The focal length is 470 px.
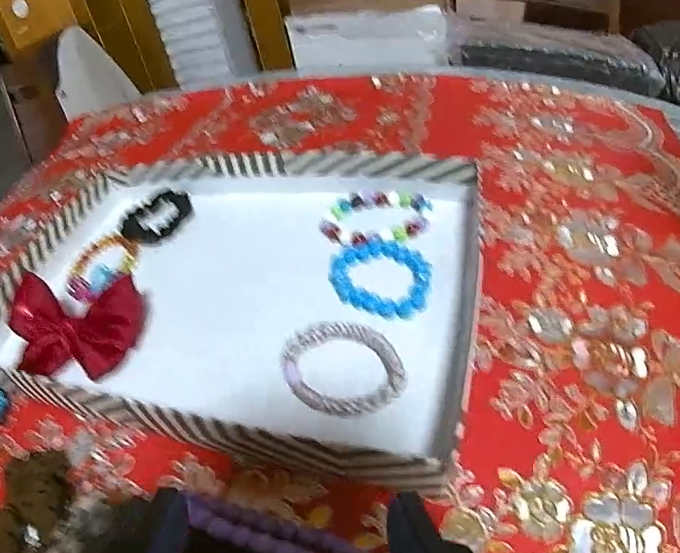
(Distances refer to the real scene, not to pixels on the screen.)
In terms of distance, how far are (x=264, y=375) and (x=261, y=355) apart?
0.050 ft

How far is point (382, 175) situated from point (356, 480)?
224 millimetres

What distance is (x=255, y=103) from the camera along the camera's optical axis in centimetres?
57.0

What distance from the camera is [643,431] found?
7.35 inches

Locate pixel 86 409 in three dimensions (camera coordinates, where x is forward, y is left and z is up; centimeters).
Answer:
(21.8, 13.7, -6.7)

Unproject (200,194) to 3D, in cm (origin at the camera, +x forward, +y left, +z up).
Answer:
(39.5, 11.9, 7.6)

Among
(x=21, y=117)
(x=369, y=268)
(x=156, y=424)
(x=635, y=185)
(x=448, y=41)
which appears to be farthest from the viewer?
(x=21, y=117)

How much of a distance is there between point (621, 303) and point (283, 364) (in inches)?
8.15

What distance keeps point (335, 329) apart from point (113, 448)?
13.6 cm

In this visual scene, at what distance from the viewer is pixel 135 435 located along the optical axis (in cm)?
21.9

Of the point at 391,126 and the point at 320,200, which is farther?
the point at 391,126

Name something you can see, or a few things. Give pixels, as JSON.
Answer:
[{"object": "purple bead bracelet", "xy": [277, 537]}]

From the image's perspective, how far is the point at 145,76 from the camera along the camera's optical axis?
1179 mm

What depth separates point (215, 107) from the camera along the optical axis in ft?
1.921

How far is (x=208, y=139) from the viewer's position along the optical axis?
0.502 m

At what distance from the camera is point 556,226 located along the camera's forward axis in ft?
1.019

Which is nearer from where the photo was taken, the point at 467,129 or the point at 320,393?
the point at 320,393

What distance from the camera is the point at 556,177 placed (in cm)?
36.0
